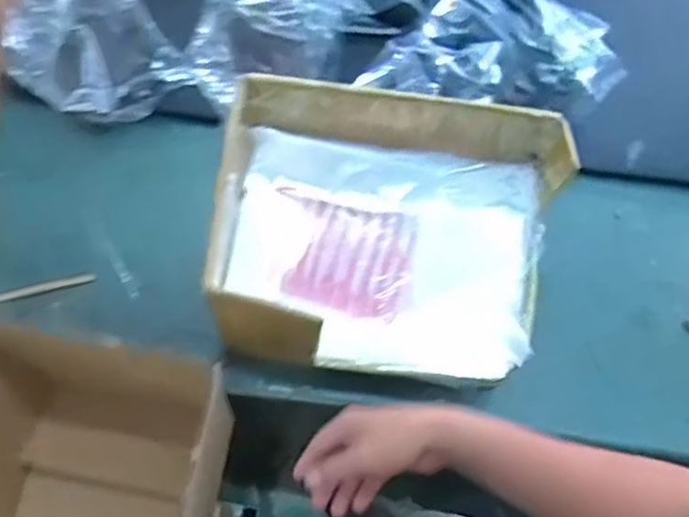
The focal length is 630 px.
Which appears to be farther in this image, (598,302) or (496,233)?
(598,302)

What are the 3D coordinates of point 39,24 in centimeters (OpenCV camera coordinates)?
(-50.4, -37.3, 106.6)

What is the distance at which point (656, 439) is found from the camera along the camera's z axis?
3.512ft

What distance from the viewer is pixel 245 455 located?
1.461 metres

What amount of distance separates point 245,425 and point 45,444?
0.655 m

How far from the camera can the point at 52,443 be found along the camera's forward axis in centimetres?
84.8

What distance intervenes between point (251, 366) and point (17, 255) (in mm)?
415

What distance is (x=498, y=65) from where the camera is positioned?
1.036 meters

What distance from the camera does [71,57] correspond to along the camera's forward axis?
1056 mm

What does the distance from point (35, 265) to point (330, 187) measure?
1.526 ft

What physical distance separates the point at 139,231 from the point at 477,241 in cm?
51.1

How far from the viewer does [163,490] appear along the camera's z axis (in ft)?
2.869

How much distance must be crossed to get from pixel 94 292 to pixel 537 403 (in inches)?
32.71

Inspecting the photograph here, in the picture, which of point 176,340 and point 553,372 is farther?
point 553,372

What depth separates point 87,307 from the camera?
91.5 centimetres

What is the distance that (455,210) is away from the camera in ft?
3.130

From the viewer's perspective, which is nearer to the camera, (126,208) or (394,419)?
(394,419)

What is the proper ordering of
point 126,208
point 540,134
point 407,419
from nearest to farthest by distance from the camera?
point 407,419 → point 540,134 → point 126,208

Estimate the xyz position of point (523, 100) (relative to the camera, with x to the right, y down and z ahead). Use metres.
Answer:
(0.270, -0.233, 1.062)

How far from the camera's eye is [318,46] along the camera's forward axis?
1019mm

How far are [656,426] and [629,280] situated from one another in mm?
253

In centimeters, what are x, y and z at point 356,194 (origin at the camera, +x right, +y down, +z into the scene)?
(1.4, -8.7, 96.3)

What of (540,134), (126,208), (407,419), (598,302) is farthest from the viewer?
(598,302)
